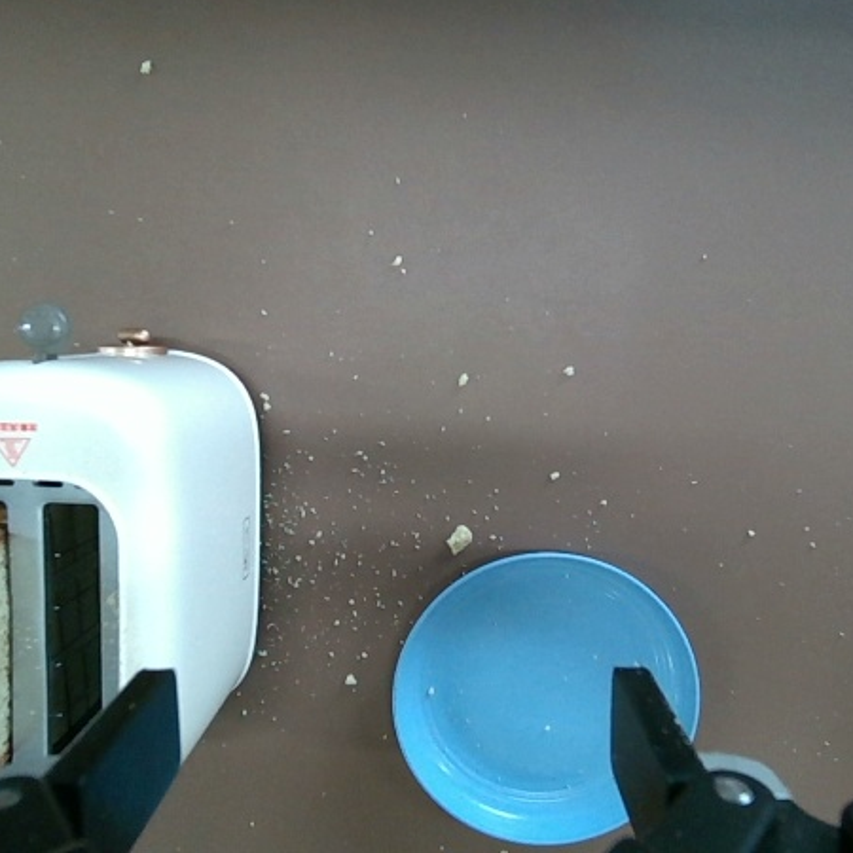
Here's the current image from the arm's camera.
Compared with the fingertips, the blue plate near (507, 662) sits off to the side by 0.051 meters right.
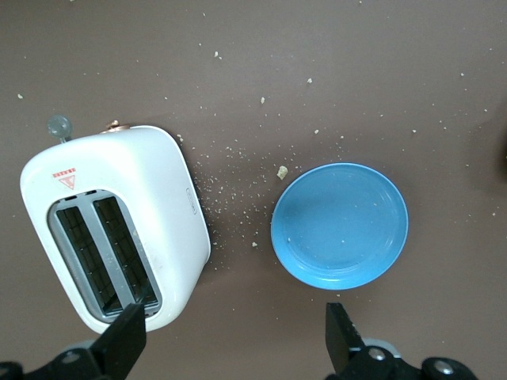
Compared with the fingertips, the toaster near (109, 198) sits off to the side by 0.140 meters left.
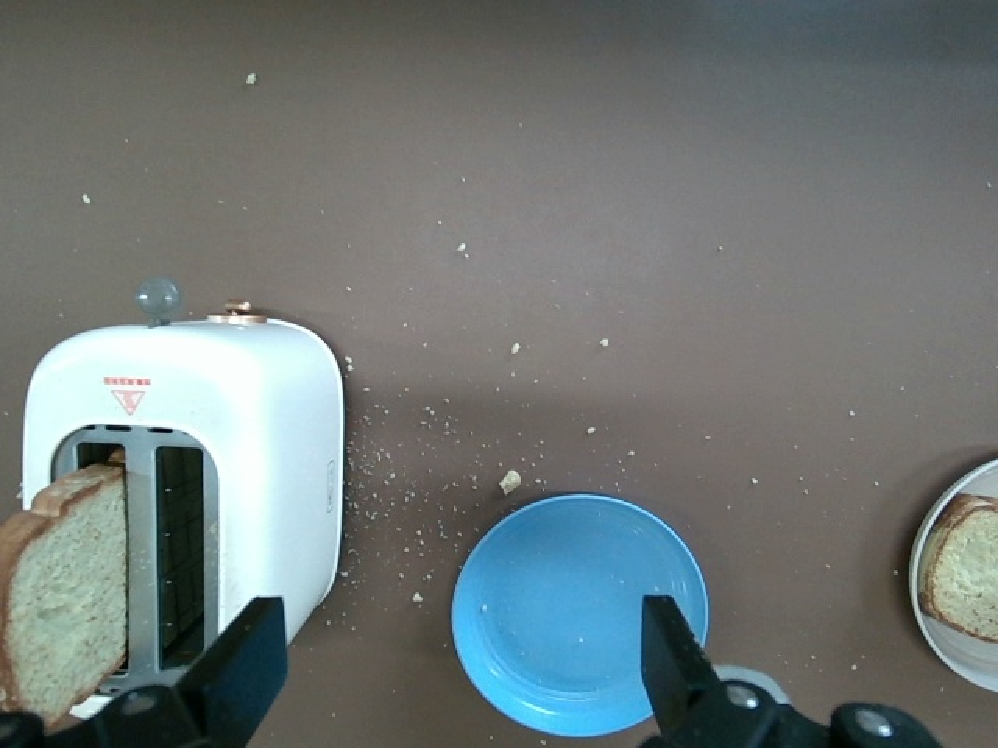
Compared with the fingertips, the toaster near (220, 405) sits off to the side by 0.136 meters left.
